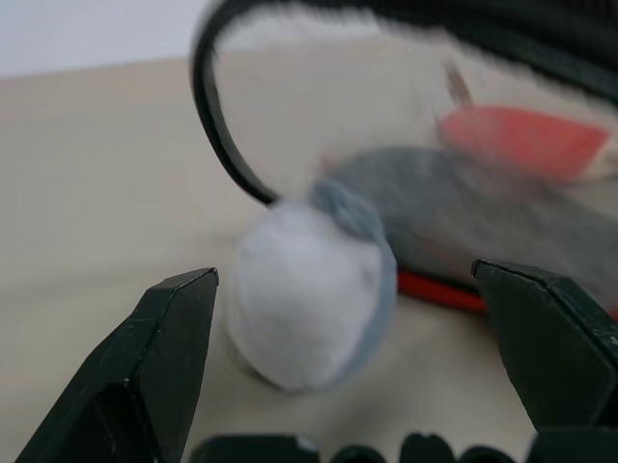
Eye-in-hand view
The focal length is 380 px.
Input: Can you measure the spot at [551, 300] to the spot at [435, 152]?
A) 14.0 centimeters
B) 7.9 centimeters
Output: B)
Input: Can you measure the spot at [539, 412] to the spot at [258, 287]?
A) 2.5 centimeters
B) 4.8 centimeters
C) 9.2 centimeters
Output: C)
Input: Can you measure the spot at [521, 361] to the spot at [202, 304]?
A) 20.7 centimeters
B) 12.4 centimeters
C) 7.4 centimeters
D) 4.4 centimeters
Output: C)
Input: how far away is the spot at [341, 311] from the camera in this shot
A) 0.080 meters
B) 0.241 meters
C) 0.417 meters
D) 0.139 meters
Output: D)
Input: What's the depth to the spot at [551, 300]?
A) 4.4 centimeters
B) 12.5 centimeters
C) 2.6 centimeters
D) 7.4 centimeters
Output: D)
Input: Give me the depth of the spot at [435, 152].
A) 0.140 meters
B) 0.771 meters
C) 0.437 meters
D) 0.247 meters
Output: A)
